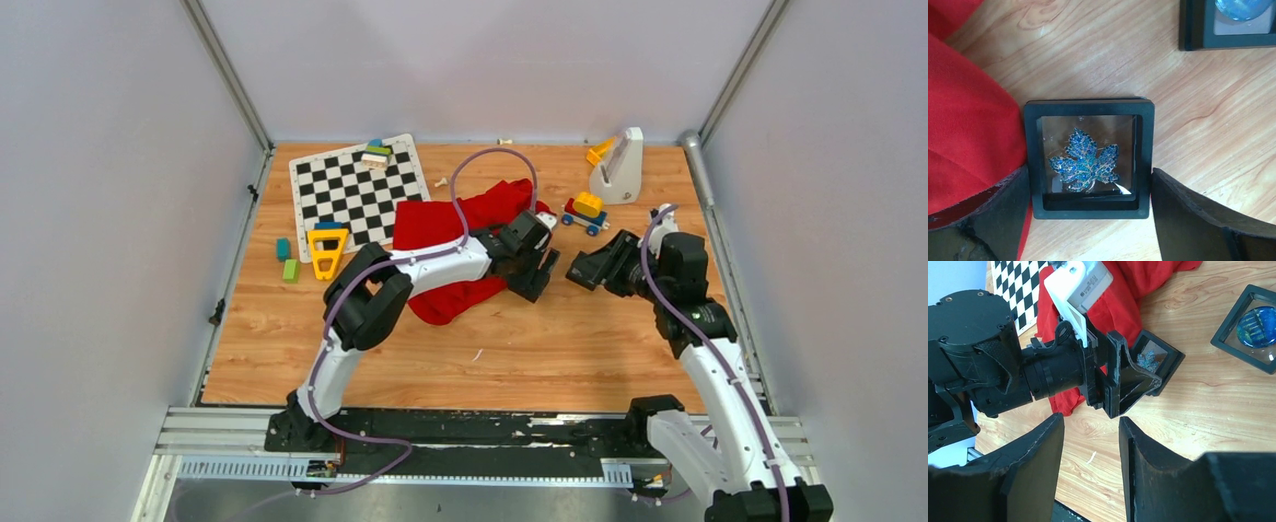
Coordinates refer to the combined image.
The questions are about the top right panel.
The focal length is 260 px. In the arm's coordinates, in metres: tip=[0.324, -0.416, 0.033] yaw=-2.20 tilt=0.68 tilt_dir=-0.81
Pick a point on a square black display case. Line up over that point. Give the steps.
Square black display case: pixel (1091, 207)
Spot straight below the gripper: (1090, 173)
Gap right in the picture: about 0.000 m
Gap up in the picture: about -0.020 m
Picture right, in the arm's axes = (cos(yaw), sin(yaw)) = (cos(-2.20), sin(-2.20)) = (-0.589, -0.808)
Picture up, in the arm's axes = (-sin(yaw), cos(yaw)) = (0.808, -0.589)
Move = gap right * picture right + gap up * picture up = 0.000 * (-0.589, -0.808) + (-0.020) * (0.808, -0.589) = (-0.016, 0.012) m
Target = tip + move = (0.324, -0.416) + (-0.016, 0.012) = (0.308, -0.404) m
Distance to move = sqrt((-0.016)^2 + 0.012^2) = 0.02000 m
Lined up to begin with (within 0.02 m)? 0.02000 >= 0.02, so no
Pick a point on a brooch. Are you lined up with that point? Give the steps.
Brooch: pixel (1086, 160)
Spot straight below the gripper: (1090, 173)
Gap right in the picture: about -0.002 m
Gap up in the picture: about 0.008 m
Picture right, in the arm's axes = (cos(yaw), sin(yaw)) = (cos(-2.20), sin(-2.20)) = (-0.589, -0.808)
Picture up, in the arm's axes = (-sin(yaw), cos(yaw)) = (0.808, -0.589)
Move = gap right * picture right + gap up * picture up = -0.002 * (-0.589, -0.808) + 0.008 * (0.808, -0.589) = (0.008, -0.003) m
Target = tip + move = (0.324, -0.416) + (0.008, -0.003) = (0.332, -0.419) m
Distance to move = sqrt(0.008^2 + (-0.003)^2) = 0.009 m
Lined up (within 0.02 m)? 0.009 < 0.02, so yes
